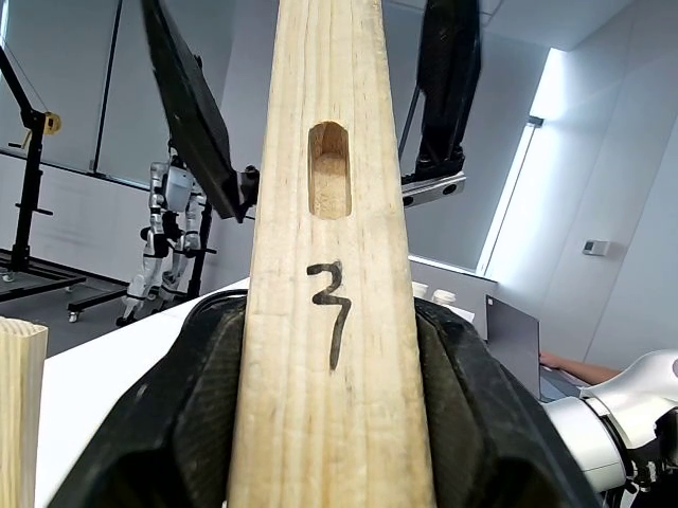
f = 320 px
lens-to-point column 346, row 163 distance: 9.0 cm
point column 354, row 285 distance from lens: 7.5 cm
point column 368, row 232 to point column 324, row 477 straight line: 5.4 cm
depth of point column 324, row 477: 6.3 cm
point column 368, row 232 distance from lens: 8.0 cm
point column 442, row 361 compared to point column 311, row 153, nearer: point column 442, row 361
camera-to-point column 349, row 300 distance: 7.3 cm
